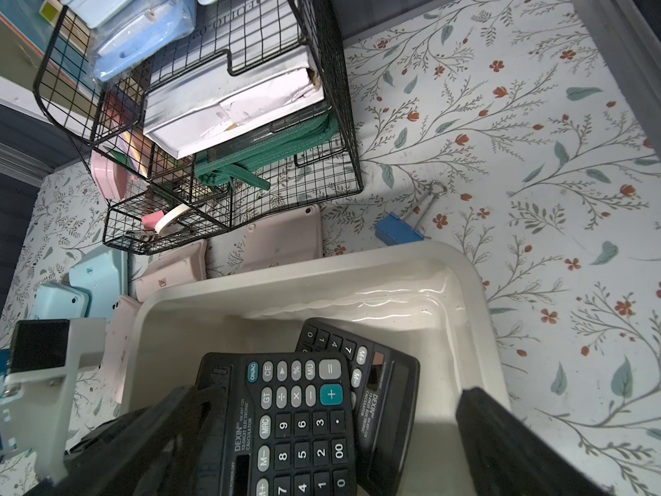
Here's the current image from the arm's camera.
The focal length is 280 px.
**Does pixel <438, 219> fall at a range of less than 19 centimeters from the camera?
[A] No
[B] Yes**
A

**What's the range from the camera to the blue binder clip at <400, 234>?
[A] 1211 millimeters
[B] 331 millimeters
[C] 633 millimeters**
B

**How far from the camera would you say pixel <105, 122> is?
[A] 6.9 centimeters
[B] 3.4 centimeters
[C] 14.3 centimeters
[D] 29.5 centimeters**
D

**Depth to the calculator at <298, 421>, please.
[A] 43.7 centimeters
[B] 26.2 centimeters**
B

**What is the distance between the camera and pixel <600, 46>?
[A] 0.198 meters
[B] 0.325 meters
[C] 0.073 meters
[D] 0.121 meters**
B

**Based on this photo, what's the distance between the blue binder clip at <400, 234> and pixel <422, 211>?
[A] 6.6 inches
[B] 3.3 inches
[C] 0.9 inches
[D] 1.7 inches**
D

